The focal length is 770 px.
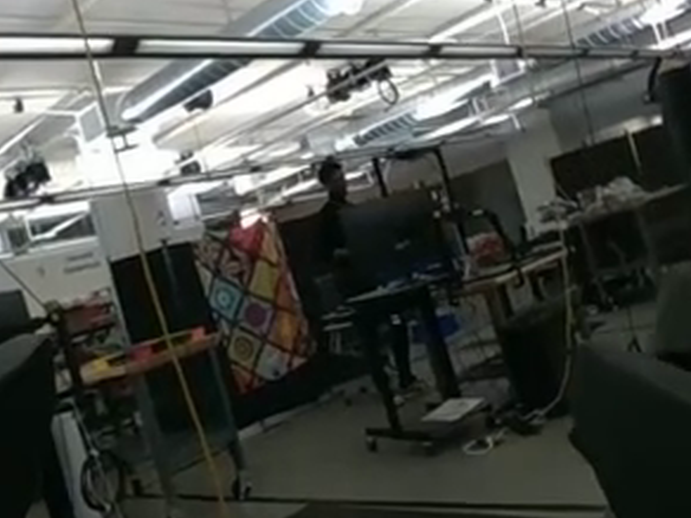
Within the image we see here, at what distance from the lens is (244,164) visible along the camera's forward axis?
5.522m

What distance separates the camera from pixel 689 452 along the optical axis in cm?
8.8

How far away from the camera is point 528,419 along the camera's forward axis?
170.44 inches

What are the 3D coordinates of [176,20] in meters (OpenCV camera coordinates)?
(-1.062, -1.494, 4.650)

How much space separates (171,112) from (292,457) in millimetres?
2525

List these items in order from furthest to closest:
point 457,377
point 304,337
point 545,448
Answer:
point 304,337, point 457,377, point 545,448

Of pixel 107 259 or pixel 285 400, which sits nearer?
pixel 107 259

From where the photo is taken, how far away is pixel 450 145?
5523 mm

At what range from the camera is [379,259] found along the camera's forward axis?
4.446m

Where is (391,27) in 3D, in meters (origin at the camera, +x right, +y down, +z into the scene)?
(0.295, -1.572, 5.225)

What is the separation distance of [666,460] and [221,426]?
491.3 cm

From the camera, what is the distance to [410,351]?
5.003 metres

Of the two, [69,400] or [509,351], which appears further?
[509,351]

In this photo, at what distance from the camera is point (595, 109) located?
5.512 metres

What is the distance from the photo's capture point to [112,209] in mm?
5274

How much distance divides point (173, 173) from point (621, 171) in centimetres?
305.4

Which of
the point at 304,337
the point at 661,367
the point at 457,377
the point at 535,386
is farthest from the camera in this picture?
the point at 304,337

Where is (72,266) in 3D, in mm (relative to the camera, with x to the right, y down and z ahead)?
(-1922, 50, 5186)

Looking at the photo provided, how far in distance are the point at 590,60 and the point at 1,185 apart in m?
4.182

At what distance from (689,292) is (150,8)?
452.7cm

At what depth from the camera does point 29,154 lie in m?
5.166

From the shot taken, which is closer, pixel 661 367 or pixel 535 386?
pixel 661 367

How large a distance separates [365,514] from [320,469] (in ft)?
2.836
